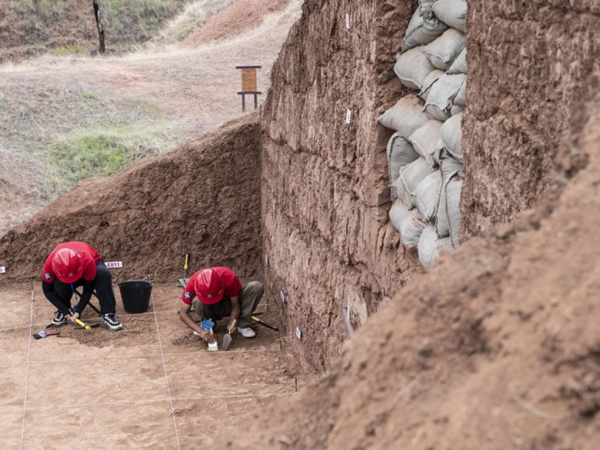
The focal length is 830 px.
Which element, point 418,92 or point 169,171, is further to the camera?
point 169,171

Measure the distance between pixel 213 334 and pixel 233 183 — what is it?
207 cm

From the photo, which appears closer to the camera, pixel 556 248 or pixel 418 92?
pixel 556 248

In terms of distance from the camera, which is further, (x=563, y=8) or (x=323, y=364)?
(x=323, y=364)

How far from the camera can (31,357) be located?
6.86 meters

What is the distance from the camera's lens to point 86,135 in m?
14.0

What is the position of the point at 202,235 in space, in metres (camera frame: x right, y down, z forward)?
(-1.04, 0.12, 8.94)

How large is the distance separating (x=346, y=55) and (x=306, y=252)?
5.92ft

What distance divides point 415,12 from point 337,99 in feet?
3.66

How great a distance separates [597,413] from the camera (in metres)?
1.30

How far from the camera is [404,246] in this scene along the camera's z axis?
4008 millimetres

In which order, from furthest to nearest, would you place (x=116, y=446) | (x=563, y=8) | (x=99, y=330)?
(x=99, y=330) → (x=116, y=446) → (x=563, y=8)

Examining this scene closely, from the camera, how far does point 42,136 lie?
46.4 feet

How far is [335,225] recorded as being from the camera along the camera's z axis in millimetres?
5348

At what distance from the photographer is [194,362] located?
22.0 feet

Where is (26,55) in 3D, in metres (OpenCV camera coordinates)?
(-8.63, -5.35, 26.23)

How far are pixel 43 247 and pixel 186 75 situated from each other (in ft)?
36.1

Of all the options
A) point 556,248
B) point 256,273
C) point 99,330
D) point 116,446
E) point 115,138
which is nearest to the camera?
point 556,248

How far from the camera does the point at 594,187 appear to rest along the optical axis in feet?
5.33

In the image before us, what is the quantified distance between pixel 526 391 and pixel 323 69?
4.39m

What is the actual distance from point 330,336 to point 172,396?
1.29m

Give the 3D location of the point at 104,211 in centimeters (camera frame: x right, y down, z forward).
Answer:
(-208, -14, 885)

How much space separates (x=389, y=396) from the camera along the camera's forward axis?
169cm
